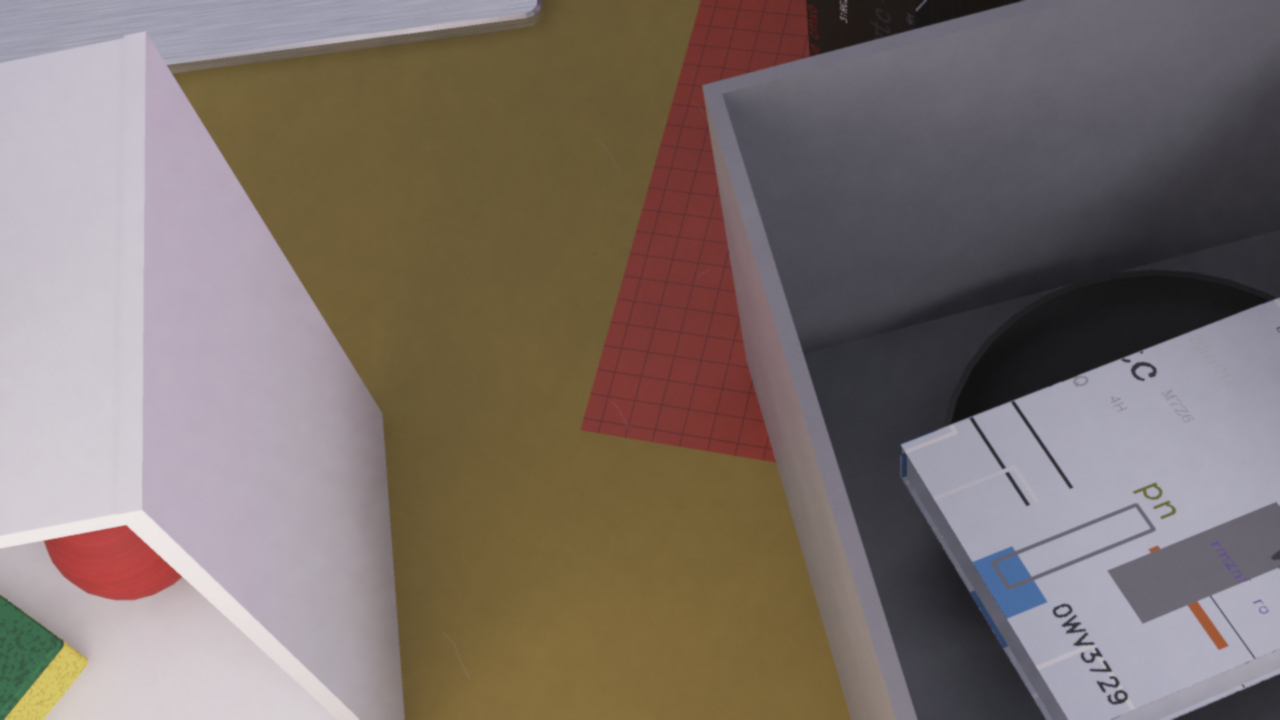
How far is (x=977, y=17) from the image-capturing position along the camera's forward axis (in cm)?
60.4

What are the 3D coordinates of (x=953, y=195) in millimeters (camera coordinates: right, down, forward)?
(135, -71, 698)

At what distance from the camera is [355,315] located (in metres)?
0.841

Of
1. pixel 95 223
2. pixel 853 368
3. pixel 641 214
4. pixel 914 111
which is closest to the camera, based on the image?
pixel 95 223

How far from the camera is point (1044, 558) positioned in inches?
24.95

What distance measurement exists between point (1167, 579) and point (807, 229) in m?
0.205

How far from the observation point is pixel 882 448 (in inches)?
30.07

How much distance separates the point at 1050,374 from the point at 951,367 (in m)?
0.049

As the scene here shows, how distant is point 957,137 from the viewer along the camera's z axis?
2.170ft

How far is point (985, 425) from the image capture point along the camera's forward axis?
676 mm

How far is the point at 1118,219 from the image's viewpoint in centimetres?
74.7

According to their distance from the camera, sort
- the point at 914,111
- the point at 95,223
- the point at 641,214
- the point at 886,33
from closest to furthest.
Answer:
the point at 95,223, the point at 914,111, the point at 886,33, the point at 641,214

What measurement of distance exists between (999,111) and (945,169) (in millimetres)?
38

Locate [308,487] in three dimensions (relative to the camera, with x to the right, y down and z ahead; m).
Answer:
(-0.132, 0.051, 0.649)

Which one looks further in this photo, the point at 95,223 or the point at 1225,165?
the point at 1225,165

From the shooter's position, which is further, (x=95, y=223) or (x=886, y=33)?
(x=886, y=33)

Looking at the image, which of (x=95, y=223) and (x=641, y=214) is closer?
(x=95, y=223)

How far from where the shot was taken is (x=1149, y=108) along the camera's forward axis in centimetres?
67.4

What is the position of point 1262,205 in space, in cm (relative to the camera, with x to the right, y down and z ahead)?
(29.3, -7.3, 76.5)

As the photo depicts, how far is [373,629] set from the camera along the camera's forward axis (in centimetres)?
71.0

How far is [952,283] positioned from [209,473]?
1.238 ft

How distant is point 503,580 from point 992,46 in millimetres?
331

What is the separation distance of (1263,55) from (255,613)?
17.69 inches
